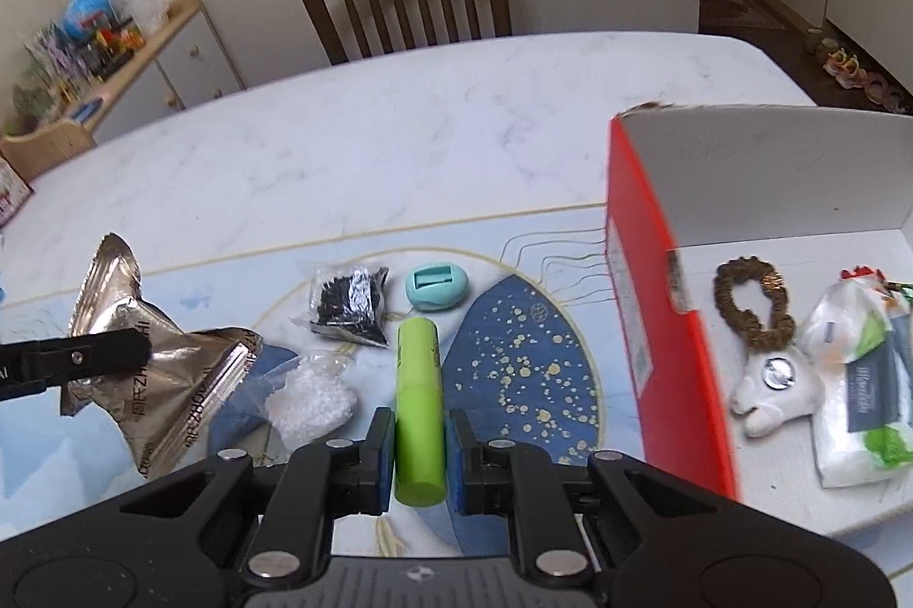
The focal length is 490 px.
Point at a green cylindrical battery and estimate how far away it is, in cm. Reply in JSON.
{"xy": [417, 403], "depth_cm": 13.9}
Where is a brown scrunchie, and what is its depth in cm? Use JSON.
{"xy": [734, 272], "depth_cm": 25.6}
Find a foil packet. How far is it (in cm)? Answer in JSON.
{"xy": [163, 405], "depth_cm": 20.9}
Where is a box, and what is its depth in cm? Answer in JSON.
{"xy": [817, 193], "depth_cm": 23.7}
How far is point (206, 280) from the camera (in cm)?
38.2
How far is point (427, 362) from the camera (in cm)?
15.5
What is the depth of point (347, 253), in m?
0.357
